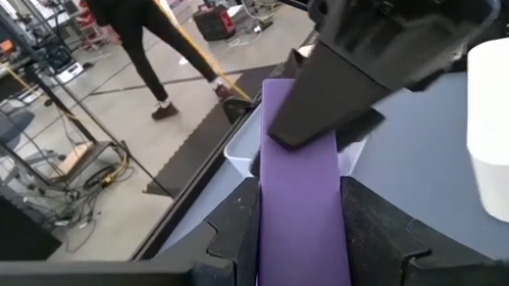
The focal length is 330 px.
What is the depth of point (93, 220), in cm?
221.8
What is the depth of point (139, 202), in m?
2.15
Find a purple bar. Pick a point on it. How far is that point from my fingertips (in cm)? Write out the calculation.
Where the fingertips would meet: pixel (299, 199), depth ≈ 11.0 cm
Purple bar: pixel (303, 281), depth ≈ 9.0 cm
Forward = object depth - fingertip depth = 9.0 - 11.0 = -2.0 cm
Right of the fingertips ≈ -0.1 cm
Down from the fingertips ≈ 1.9 cm
Straight-line distance = √(forward² + right² + down²) = √((-2.0)² + (-0.1)² + 1.9²) = 2.8 cm
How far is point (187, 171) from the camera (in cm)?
215.2
